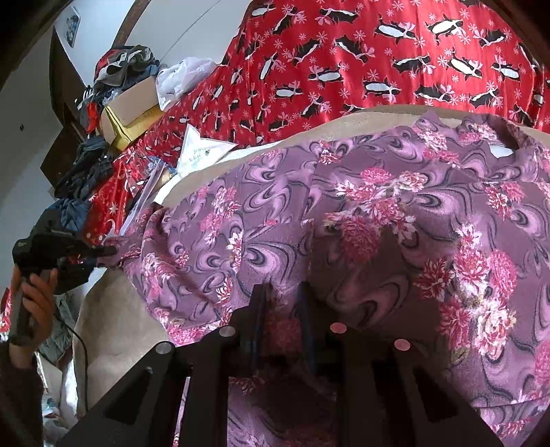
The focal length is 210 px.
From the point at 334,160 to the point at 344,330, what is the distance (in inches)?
5.34

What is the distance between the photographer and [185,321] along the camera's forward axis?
122 millimetres

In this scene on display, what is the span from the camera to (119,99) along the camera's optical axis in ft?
1.69

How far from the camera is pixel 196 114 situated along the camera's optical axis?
44.5cm

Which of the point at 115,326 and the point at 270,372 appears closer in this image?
the point at 270,372

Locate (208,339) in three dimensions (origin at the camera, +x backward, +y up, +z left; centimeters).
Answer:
(-7.1, -4.1, 2.7)

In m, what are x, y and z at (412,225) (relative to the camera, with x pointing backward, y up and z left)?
(-0.098, 0.004, -0.072)

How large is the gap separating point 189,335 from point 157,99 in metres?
0.93

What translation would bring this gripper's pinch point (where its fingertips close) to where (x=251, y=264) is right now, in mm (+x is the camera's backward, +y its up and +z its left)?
(-2, 18, 18)

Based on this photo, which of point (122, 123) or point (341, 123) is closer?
point (341, 123)

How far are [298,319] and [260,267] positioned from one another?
0.04 m

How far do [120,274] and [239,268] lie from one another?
0.23 meters

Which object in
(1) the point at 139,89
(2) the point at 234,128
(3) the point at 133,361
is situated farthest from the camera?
(1) the point at 139,89

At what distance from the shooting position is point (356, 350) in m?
0.06

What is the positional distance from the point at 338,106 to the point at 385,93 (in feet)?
0.28

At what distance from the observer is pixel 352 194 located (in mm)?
134

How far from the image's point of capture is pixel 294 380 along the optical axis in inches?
3.18

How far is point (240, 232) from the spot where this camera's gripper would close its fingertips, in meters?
0.06

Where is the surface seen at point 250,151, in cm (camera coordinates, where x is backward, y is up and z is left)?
(-42.3, 17.4, 6.0)

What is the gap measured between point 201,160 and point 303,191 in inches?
16.43

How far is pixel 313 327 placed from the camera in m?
0.08

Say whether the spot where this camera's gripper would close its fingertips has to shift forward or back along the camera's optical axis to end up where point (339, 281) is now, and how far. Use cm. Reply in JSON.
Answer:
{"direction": "back", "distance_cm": 2.6}

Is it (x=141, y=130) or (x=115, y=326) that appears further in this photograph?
(x=141, y=130)

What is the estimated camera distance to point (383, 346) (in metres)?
0.07

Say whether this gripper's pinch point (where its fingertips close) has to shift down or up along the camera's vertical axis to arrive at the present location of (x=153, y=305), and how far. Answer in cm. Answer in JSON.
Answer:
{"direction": "down", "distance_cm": 2.3}

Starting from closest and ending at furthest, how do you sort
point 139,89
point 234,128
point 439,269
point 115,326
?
point 439,269, point 115,326, point 234,128, point 139,89

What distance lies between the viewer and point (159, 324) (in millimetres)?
145
